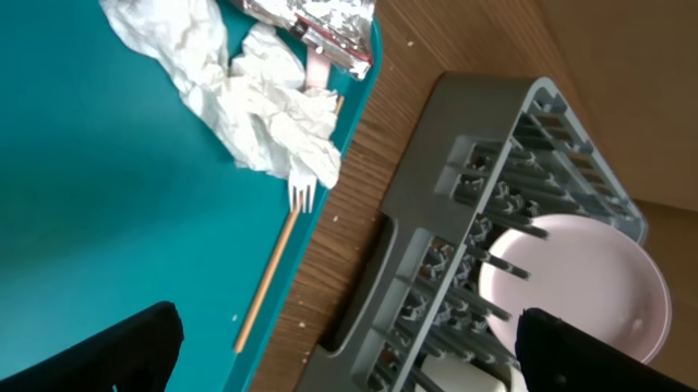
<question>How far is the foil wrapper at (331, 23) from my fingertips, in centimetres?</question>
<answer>21.9cm</answer>
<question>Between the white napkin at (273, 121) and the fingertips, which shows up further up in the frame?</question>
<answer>the white napkin at (273, 121)</answer>
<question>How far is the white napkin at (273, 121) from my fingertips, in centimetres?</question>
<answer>17.2cm</answer>
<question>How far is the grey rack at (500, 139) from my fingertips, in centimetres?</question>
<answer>25.7cm</answer>
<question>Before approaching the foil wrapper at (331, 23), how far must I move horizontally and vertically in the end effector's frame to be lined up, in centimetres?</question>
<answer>1.3cm left / 7.3cm up</answer>
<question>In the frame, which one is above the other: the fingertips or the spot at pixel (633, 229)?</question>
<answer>the spot at pixel (633, 229)</answer>
